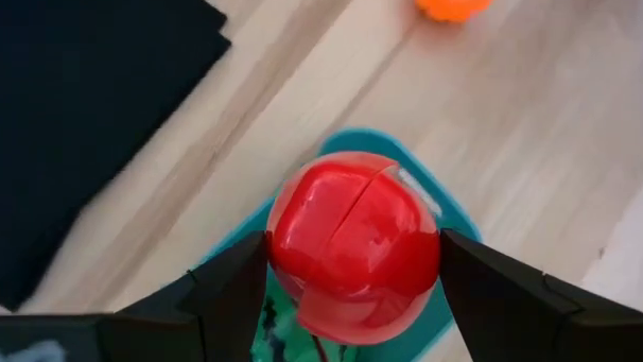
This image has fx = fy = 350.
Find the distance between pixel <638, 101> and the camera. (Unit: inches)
9.2

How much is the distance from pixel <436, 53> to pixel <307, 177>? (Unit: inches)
7.3

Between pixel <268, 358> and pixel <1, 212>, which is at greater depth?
pixel <1, 212>

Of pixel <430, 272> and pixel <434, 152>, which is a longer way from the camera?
pixel <434, 152>

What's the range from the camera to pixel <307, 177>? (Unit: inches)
3.4

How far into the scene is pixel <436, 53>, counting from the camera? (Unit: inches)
9.0

